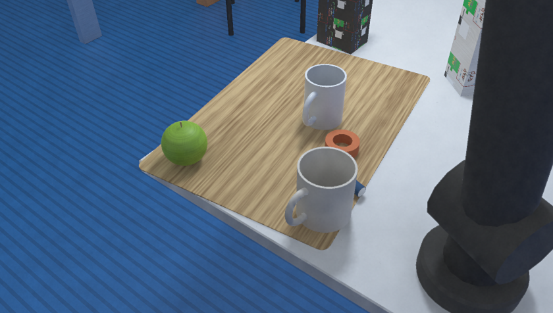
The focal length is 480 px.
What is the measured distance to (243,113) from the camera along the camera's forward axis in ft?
2.846

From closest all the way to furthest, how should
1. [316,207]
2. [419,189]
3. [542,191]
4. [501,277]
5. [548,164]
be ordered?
1. [548,164]
2. [542,191]
3. [501,277]
4. [316,207]
5. [419,189]

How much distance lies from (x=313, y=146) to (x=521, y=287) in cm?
36.9

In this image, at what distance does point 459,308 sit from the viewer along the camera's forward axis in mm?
560

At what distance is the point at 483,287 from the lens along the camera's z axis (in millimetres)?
563

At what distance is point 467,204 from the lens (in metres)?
0.495

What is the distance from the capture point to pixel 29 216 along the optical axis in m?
1.634

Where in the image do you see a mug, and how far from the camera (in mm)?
(324, 96), 783 mm

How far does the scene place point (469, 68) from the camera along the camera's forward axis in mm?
860

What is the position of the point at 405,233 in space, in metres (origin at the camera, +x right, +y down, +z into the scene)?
(0.179, 0.108, 0.666)

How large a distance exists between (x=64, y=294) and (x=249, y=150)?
942 millimetres

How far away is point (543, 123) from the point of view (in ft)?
1.222

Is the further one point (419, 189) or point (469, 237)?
point (419, 189)

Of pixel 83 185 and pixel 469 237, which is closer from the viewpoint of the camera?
pixel 469 237

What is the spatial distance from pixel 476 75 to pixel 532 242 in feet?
0.661

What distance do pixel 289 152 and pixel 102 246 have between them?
3.255 ft

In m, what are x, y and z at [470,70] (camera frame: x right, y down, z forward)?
(0.349, -0.156, 0.863)

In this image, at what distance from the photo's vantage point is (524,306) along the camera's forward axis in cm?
58.3
